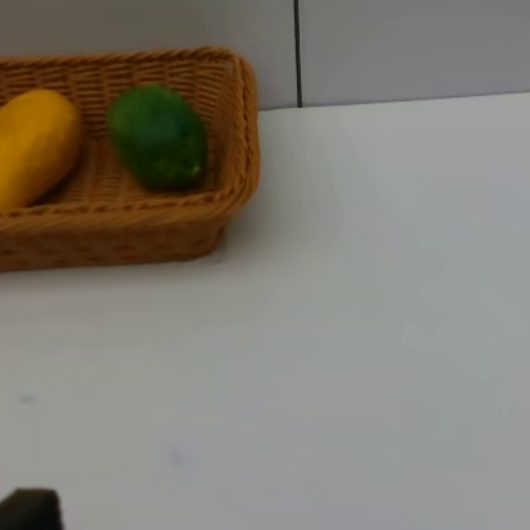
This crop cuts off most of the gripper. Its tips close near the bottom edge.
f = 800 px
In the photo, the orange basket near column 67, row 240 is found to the left of the gripper.
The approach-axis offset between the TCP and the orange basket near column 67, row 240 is 39.6 cm.
